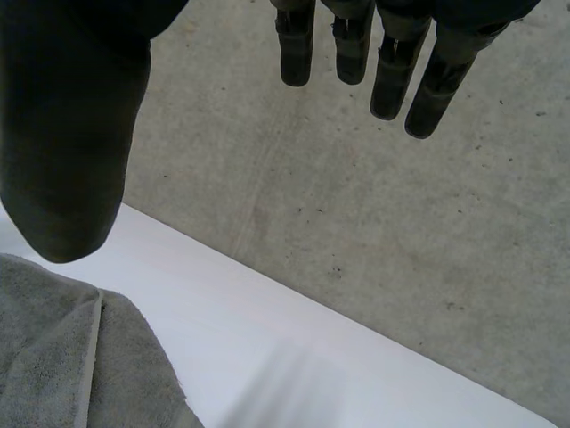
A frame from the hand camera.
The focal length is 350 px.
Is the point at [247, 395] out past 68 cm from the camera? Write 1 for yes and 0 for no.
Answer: 0
